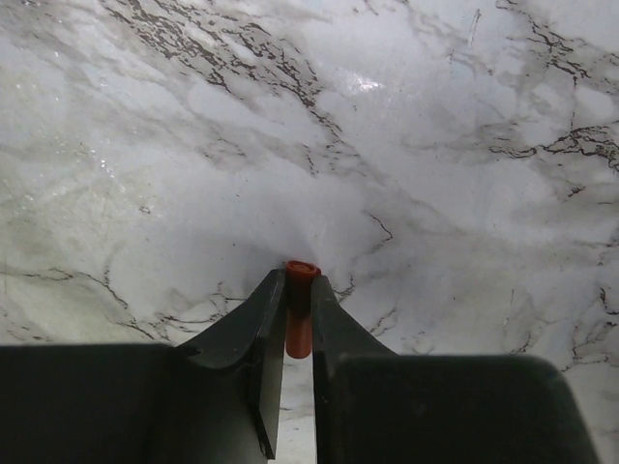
Could you estimate how far the spot at pixel (156, 271) is from the camera, in centimeters? Answer in a sentence. -> The camera depth at the spot at pixel (156, 271) is 14.2 centimetres.
How much farther from the viewer is the spot at pixel (11, 302) than the spot at pixel (225, 21), in centimeters? Answer in a sentence. -> Compared with the spot at pixel (225, 21), the spot at pixel (11, 302) is farther from the lens by 2.1 centimetres.
how far between the spot at pixel (54, 55) and the spot at pixel (286, 130)
[centimeters] Answer in a sentence. -> A string stretched from the spot at pixel (54, 55) to the spot at pixel (286, 130) would measure 7.3 centimetres.
Estimate the real-world distance between the spot at pixel (370, 97) and the spot at pixel (11, 302). [centimeters] Answer in a sentence. -> The spot at pixel (370, 97) and the spot at pixel (11, 302) are 14.9 centimetres apart.
